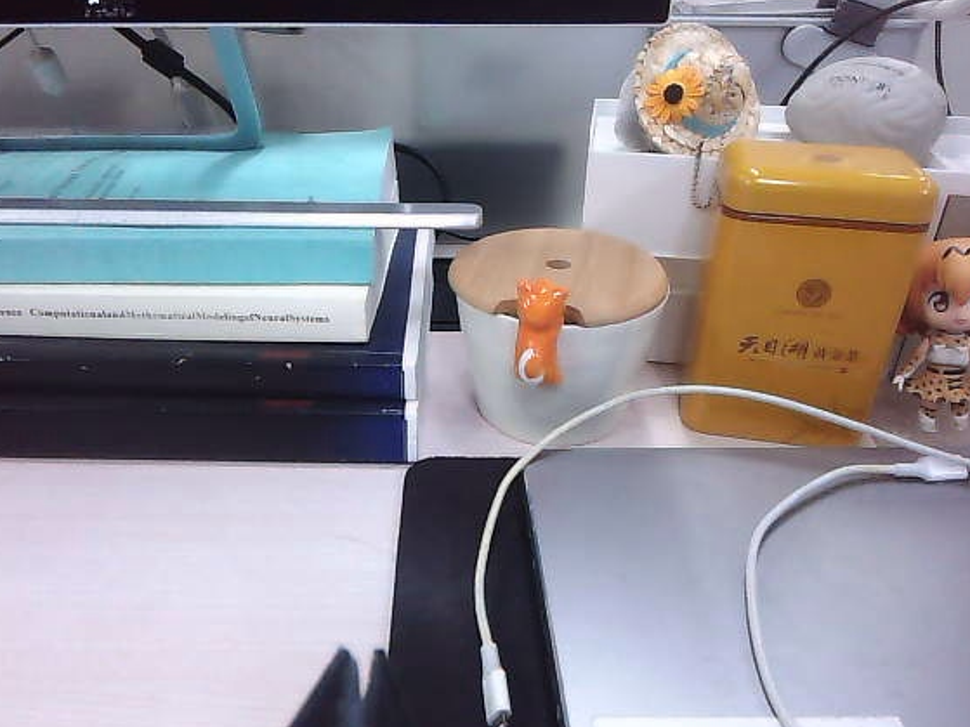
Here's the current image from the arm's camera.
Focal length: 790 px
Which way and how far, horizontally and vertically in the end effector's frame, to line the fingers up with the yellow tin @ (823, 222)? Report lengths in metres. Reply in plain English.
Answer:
In the gripper frame, pointing the fingers straight at the yellow tin @ (823, 222) calls for a shift of 0.167 metres right and 0.046 metres down.
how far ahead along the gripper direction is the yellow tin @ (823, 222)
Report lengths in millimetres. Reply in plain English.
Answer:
The along-axis distance from the fingertips to the yellow tin @ (823, 222) works out to 261 millimetres.
